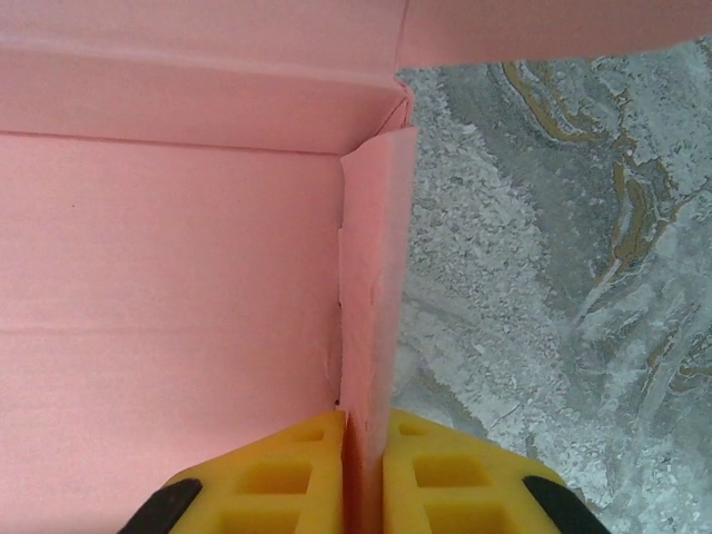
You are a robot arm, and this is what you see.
1. In the robot's wrist image, does the tool tip move up or down to aim at the box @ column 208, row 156?
up
2. In the approach direction, what's the distance between the fingertips and the box? [centimetres] Roughly is fine. Number only.
3
3. For alignment with the box, what lateral step should the arm take? [centimetres] Roughly is fine. Number only. Count left as positive.
3
